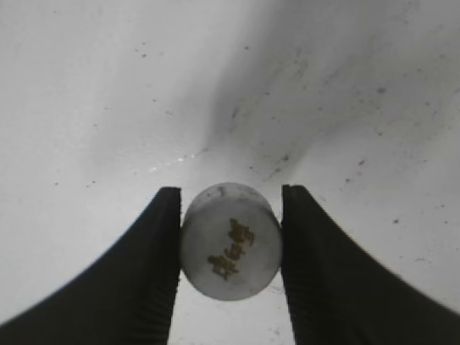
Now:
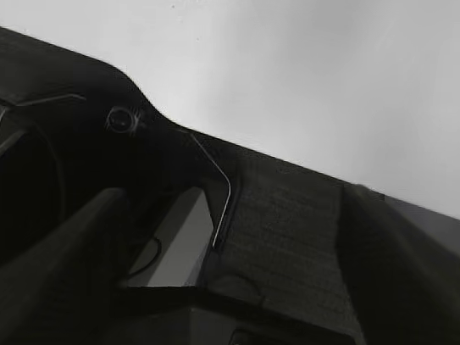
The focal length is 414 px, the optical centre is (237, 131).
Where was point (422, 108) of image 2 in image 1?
out of view
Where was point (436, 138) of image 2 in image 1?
out of view
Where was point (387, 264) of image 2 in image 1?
on the gripper
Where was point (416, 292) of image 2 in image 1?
on the gripper
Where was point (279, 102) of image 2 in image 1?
out of view
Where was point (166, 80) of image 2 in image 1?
out of view
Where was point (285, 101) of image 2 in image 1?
out of view
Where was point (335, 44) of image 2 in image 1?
out of view
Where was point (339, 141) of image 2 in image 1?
out of view
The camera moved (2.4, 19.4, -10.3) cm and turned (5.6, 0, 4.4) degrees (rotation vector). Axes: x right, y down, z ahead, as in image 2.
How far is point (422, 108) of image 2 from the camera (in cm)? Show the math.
Match in image 1: out of view, so can't triangulate
Depth by eye ≈ 27.4 cm
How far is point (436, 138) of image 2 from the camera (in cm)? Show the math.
Match in image 1: out of view, so can't triangulate
Depth by eye ≈ 27.7 cm
